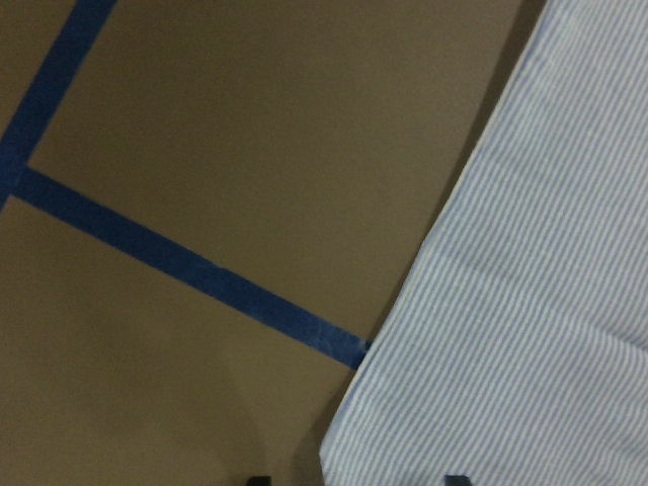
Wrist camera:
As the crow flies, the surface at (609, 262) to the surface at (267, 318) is 117 millimeters.
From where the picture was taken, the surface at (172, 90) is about 146 millimeters away.
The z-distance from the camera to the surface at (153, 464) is 150 millimeters.
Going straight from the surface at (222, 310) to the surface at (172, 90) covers 70 millimeters.
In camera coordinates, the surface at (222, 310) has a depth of 150 millimeters.
